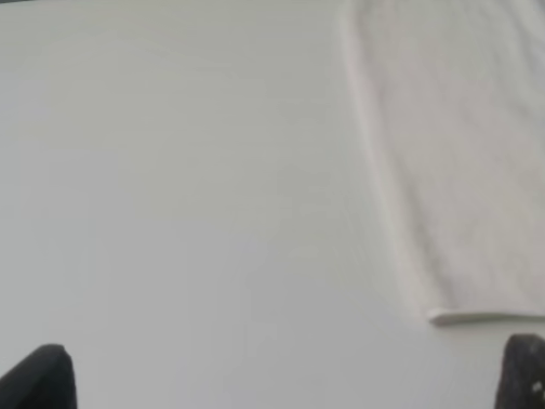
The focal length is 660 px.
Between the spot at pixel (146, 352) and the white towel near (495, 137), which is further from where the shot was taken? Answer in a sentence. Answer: Between the white towel near (495, 137) and the spot at pixel (146, 352), the greater distance from the camera belongs to the white towel near (495, 137).
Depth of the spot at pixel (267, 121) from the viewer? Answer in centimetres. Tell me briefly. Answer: The depth of the spot at pixel (267, 121) is 42.2 centimetres.
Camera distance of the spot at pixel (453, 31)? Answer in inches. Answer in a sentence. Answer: The camera sees the spot at pixel (453, 31) at a depth of 18.4 inches.
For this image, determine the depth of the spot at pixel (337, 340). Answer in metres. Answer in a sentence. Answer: The spot at pixel (337, 340) is at a depth of 0.315 metres.
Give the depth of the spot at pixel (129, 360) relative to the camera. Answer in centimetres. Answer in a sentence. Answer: From the viewpoint of this photo, the spot at pixel (129, 360) is 31.2 centimetres away.
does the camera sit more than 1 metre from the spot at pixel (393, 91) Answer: no
